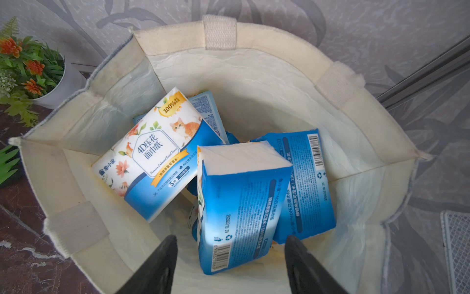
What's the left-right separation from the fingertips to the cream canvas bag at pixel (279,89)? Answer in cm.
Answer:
Right: 7.0cm.
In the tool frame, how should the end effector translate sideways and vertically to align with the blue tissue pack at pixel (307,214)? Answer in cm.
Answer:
Right: 9.9cm, down: 7.8cm.
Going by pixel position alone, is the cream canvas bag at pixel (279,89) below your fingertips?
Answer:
No.
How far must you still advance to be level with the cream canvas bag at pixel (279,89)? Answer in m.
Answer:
0.186m.
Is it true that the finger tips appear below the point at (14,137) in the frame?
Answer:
Yes.
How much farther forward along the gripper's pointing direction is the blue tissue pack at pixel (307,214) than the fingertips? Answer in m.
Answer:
0.092m.
